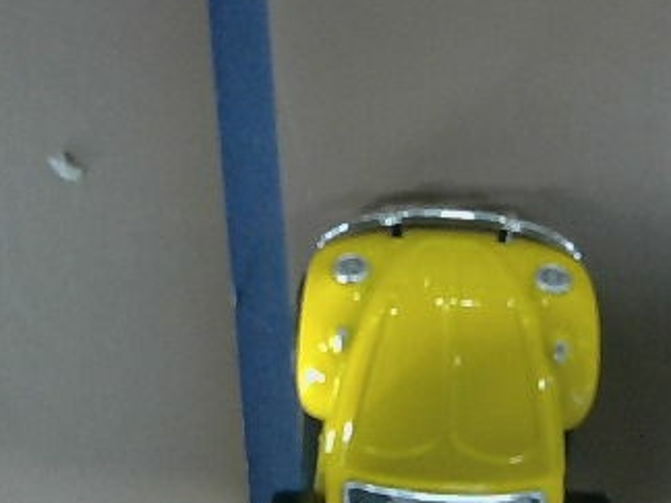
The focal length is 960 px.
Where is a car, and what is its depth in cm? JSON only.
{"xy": [448, 321], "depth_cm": 13.7}
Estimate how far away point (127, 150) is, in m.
0.165
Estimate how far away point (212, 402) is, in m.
0.173
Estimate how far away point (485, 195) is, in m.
0.165
